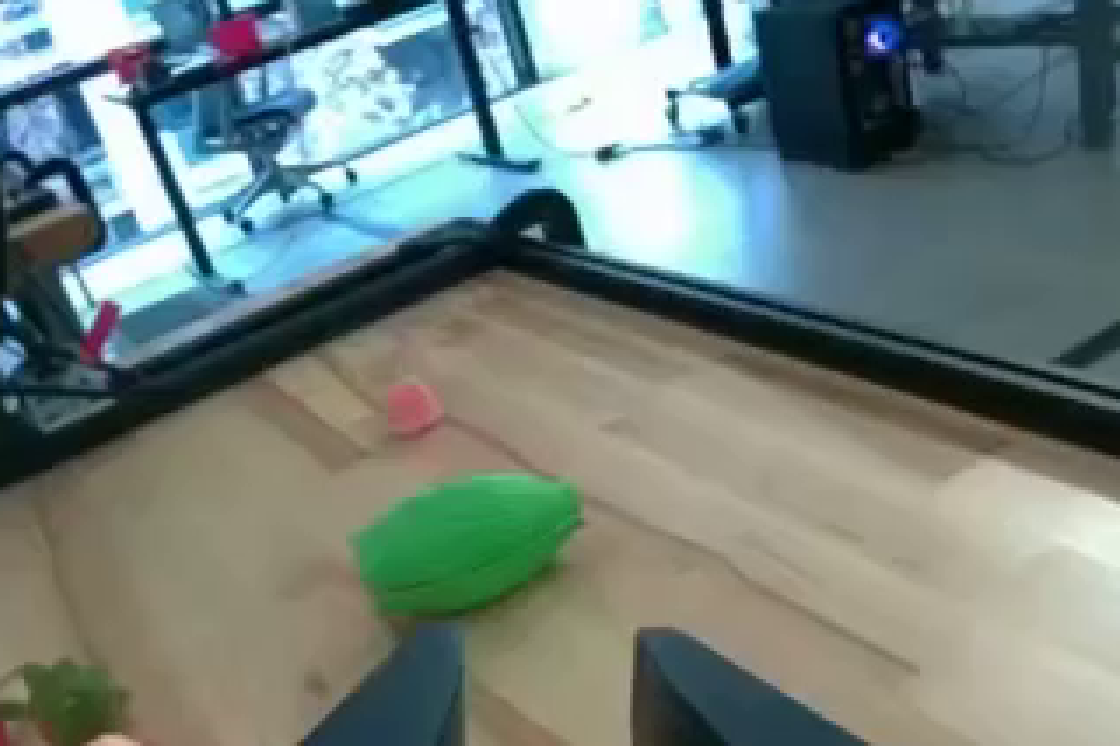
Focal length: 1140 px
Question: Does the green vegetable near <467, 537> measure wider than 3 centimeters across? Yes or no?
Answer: Yes

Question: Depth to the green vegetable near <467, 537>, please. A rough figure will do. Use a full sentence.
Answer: From the lens, the green vegetable near <467, 537> is about 0.43 meters away.

